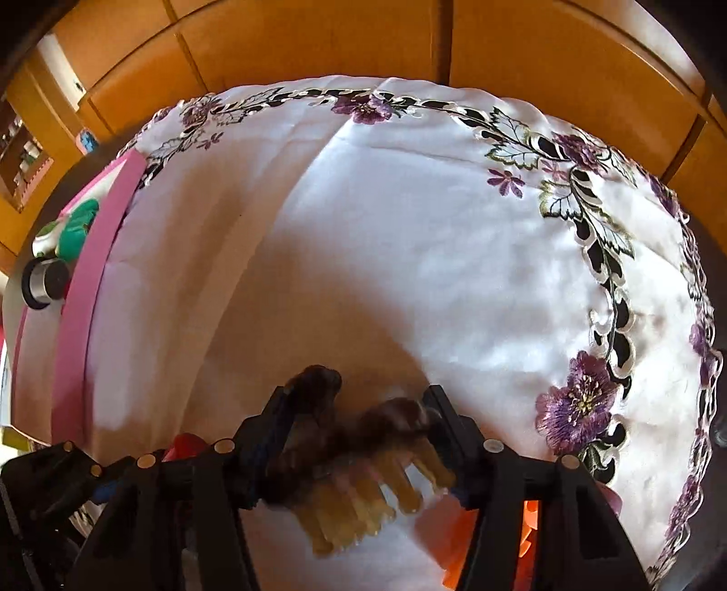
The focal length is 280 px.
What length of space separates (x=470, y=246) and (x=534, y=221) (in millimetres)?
55

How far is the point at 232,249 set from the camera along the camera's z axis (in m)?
0.15

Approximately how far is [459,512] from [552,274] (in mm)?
135

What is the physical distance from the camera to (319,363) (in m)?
0.13

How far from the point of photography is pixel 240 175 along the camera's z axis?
0.18 meters

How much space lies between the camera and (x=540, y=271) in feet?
0.44

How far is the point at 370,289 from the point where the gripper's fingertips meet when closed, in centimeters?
5.2

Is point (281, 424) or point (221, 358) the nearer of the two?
point (281, 424)

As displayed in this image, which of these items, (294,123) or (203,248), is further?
(294,123)

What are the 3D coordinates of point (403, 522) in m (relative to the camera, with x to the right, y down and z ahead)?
(0.020, 0.089, 0.097)

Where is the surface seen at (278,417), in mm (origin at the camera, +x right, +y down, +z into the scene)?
(-28, 35, 92)

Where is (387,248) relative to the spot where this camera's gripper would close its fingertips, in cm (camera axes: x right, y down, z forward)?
(1.5, -7.3, 1.6)

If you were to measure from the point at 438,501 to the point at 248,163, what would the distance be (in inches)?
9.73

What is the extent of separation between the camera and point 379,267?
5.57 inches

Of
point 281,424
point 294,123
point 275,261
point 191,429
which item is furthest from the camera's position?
point 294,123

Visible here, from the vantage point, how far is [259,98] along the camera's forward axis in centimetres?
23.2

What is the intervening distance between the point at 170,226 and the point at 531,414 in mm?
257

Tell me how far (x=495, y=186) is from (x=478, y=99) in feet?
0.45

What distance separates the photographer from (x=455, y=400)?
116 mm

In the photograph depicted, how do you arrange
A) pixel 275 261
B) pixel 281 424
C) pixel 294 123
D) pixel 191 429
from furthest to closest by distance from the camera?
pixel 294 123 → pixel 275 261 → pixel 191 429 → pixel 281 424

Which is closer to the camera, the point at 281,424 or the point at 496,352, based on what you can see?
the point at 281,424

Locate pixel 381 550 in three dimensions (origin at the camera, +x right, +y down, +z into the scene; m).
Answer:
(0.011, 0.103, 0.092)

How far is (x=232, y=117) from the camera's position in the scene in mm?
219

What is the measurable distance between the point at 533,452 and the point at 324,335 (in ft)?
0.38

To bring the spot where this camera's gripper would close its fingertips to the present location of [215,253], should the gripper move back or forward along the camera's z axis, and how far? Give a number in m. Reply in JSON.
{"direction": "forward", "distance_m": 0.024}

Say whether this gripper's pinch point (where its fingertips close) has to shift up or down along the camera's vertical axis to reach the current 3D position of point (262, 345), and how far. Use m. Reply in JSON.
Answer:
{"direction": "up", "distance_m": 0.023}

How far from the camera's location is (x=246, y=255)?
0.15 m
